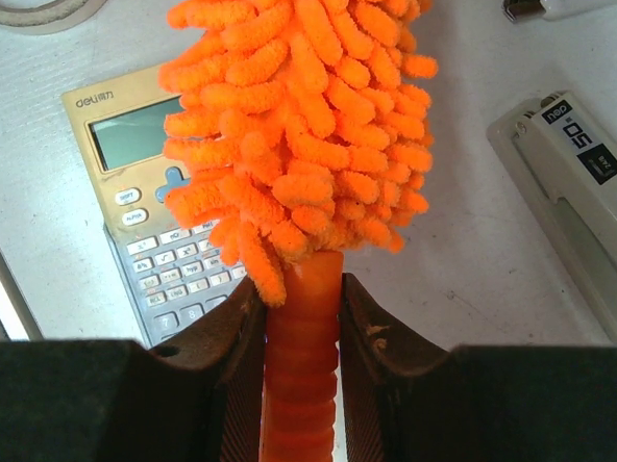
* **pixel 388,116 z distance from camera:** 12.0 cm
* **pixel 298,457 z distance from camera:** 12.2 cm
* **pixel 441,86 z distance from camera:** 21.1 cm
